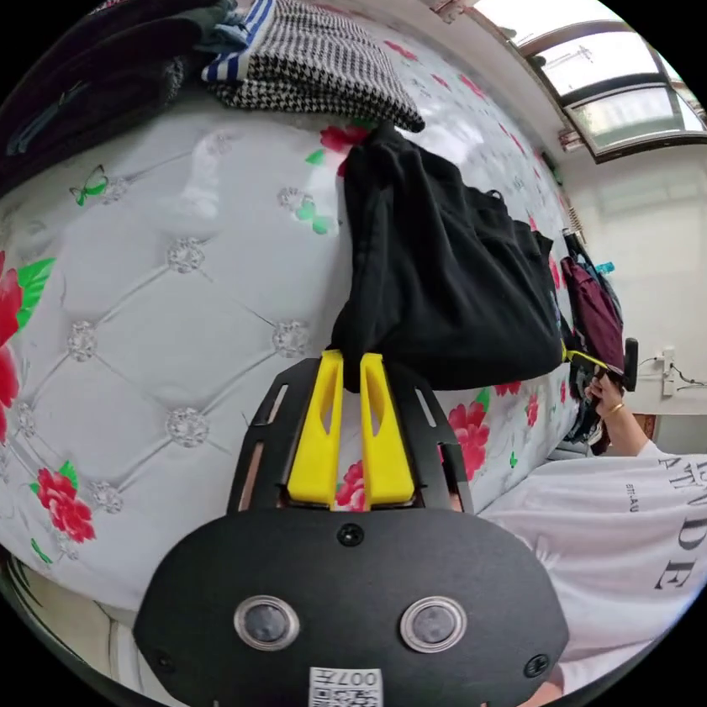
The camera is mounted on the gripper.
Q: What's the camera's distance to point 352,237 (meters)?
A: Close to 0.229 meters.
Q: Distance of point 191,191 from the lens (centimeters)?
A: 15.3 centimeters from the camera.
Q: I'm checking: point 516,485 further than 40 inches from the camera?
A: no
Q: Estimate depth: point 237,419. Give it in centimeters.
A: It's about 17.3 centimeters away.
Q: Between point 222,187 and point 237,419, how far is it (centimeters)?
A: It comes to 20.9 centimeters.
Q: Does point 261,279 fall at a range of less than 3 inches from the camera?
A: no
